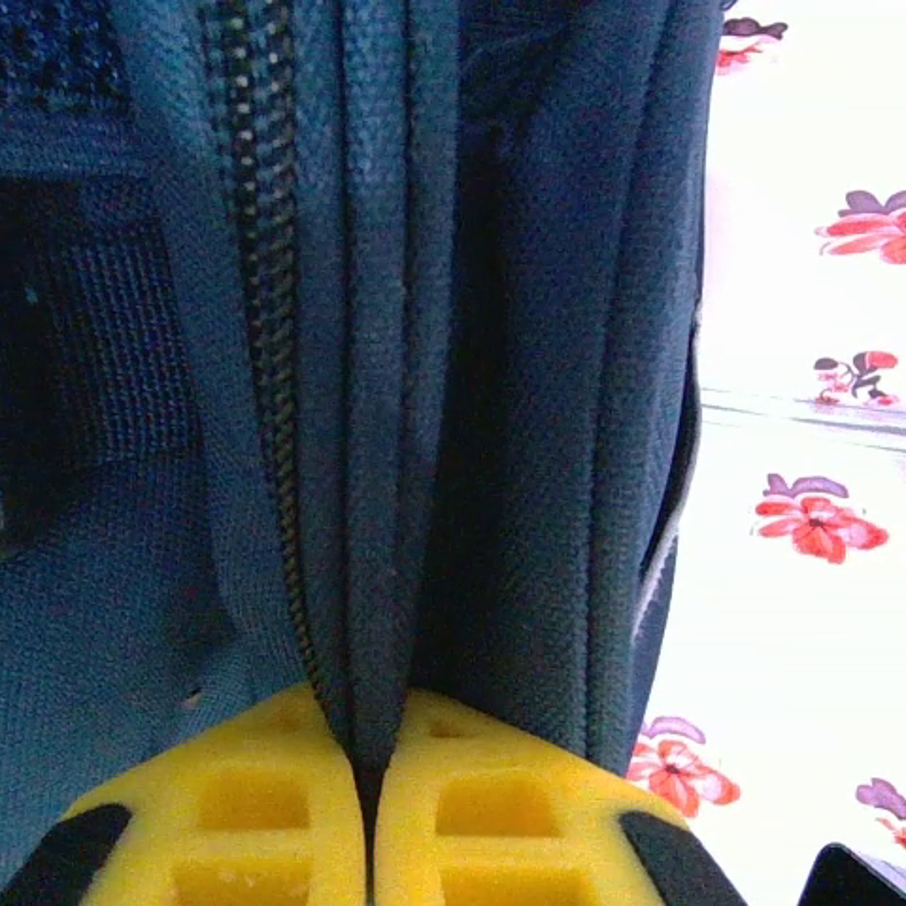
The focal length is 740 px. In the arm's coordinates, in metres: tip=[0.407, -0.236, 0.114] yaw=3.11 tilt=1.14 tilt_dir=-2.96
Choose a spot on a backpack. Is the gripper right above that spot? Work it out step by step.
Backpack: pixel (225, 353)
Spot straight below the gripper: (370, 684)
Offset right in the image ~ -0.017 m
Offset up in the image ~ 0.044 m
Image right, in the arm's axes = (cos(yaw), sin(yaw)) = (cos(3.11), sin(3.11)) = (-1.000, 0.032)
Image up, in the arm's axes = (-sin(yaw), cos(yaw)) = (-0.032, -1.000)
Move = offset right * image right + offset up * image up = -0.017 * (-1.000, 0.032) + 0.044 * (-0.032, -1.000) = (0.016, -0.045) m
Goal = tip + move = (0.407, -0.236) + (0.016, -0.045) = (0.423, -0.281) m
Length of the move = sqrt(0.016**2 + (-0.045)**2) = 0.048 m
Lined up (within 0.02 m)? 0.048 >= 0.02, so no
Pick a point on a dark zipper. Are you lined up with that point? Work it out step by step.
Dark zipper: pixel (251, 51)
Spot straight below the gripper: (370, 684)
Offset right in the image ~ -0.019 m
Offset up in the image ~ 0.069 m
Image right, in the arm's axes = (cos(yaw), sin(yaw)) = (cos(3.11), sin(3.11)) = (-1.000, 0.032)
Image up, in the arm's axes = (-sin(yaw), cos(yaw)) = (-0.032, -1.000)
Move = offset right * image right + offset up * image up = -0.019 * (-1.000, 0.032) + 0.069 * (-0.032, -1.000) = (0.017, -0.070) m
Goal = tip + move = (0.407, -0.236) + (0.017, -0.070) = (0.424, -0.306) m
Length of the move = sqrt(0.017**2 + (-0.070)**2) = 0.072 m
Lined up (within 0.02 m)? 0.072 >= 0.02, so no
